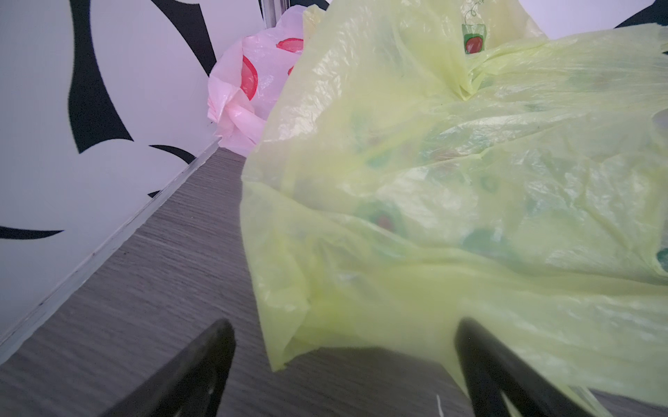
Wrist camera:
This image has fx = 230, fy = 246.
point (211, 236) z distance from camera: 0.188 m
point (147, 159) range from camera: 0.257 m
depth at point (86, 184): 0.213 m
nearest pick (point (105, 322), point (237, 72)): point (105, 322)
